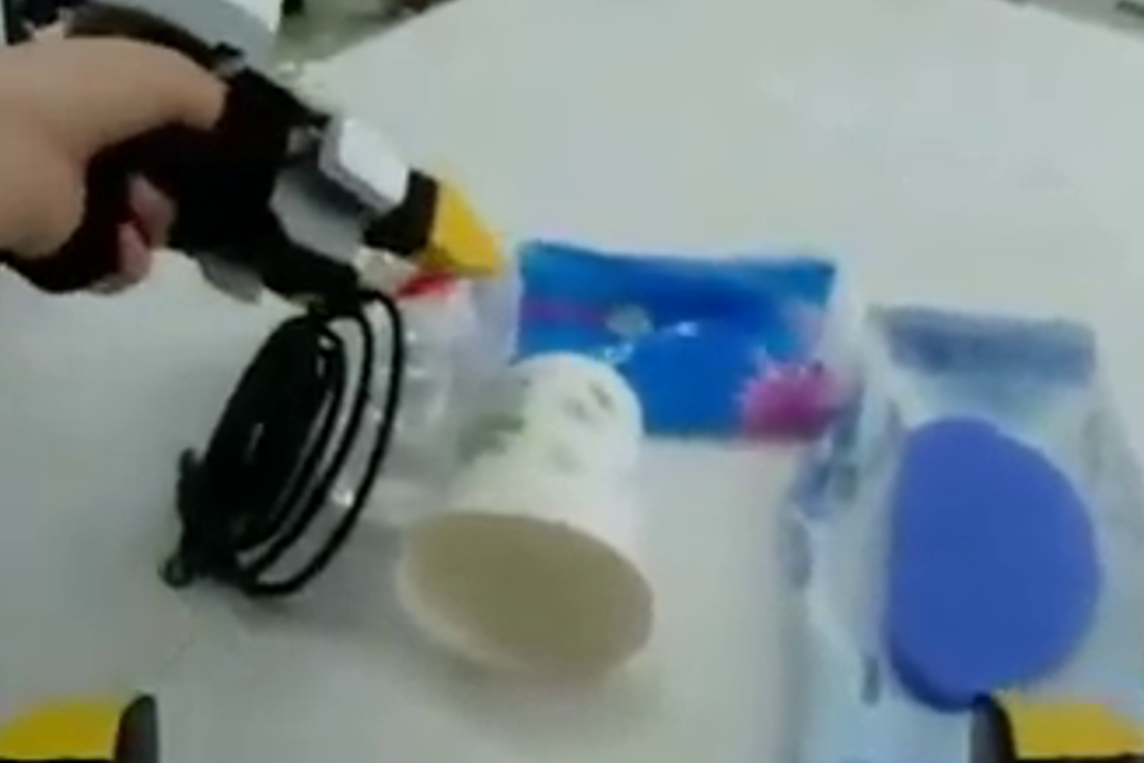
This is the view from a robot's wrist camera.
Prompt: Sorting the blue packet at [718, 334] and the white paper cup by pixel x in ascending order, which comes first, the white paper cup or the blue packet at [718, 334]?
Response: The white paper cup

Prompt: Tap the white paper cup on its right side, camera view. Does the white paper cup end up closer or farther, relative to the blue packet at [718, 334]?
Response: Farther

Prompt: Should a person facing the camera turn right to look at the blue tissue pack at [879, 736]?
Response: No

Prompt: Would `dist(the blue tissue pack) < dist(the blue packet at [718, 334])` evaluate to true, with dist measured from the camera?
Response: Yes

Prompt: Assuming identical actual sizes, which would cover more pixels: the white paper cup or the blue packet at [718, 334]?
Response: The white paper cup

